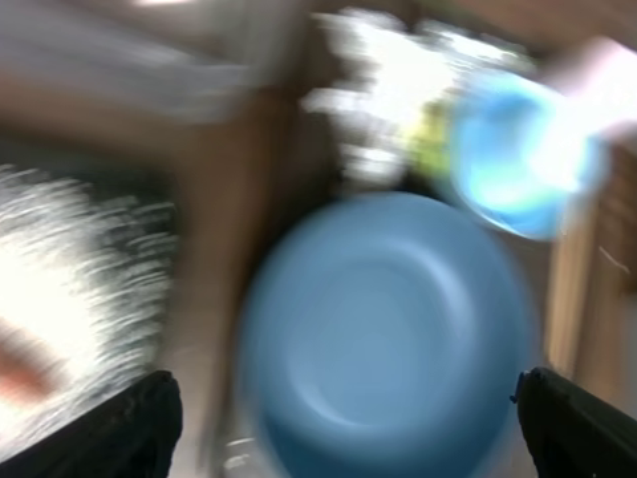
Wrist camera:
how far forward must the claw go to be level with the light-blue bowl at 389,343
Answer:
17.7 cm.
Would a move to the left bring the gripper in line with the light-blue bowl at 389,343? Answer yes or no.
Answer:
No.
